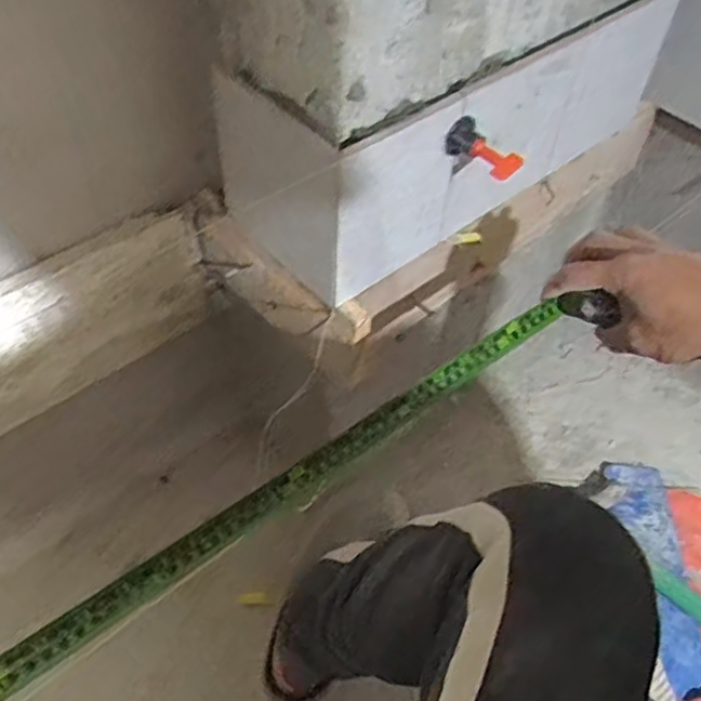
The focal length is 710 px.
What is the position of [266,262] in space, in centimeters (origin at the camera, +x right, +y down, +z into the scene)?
(-7.6, -8.0, 64.3)

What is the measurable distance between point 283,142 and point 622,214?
52.4cm

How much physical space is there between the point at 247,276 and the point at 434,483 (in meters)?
0.388

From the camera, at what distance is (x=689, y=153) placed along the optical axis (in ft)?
2.637

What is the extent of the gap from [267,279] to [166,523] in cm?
43.7

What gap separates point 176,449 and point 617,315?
1.988 feet

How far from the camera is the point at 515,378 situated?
3.379 ft

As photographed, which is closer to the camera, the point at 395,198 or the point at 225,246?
the point at 395,198

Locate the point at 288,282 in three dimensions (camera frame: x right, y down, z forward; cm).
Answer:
(-5.5, -6.0, 63.3)

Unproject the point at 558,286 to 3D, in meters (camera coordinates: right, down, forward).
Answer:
(0.158, -0.049, 0.542)

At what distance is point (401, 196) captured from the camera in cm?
56.7

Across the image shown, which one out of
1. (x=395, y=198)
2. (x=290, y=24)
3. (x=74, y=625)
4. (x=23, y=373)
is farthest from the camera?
(x=23, y=373)

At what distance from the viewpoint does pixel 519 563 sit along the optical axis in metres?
0.397

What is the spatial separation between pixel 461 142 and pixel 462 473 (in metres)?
0.492

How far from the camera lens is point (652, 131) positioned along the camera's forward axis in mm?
792

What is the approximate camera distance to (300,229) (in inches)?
22.53

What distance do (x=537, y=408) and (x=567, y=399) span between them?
0.147 feet

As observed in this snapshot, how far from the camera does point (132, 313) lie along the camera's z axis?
2.321ft

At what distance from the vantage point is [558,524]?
0.411 m

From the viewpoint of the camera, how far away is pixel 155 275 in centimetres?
69.3

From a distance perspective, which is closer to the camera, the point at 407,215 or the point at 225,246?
the point at 407,215

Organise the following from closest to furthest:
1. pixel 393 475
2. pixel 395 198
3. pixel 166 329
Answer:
pixel 395 198 → pixel 166 329 → pixel 393 475

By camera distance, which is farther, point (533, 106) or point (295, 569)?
point (295, 569)
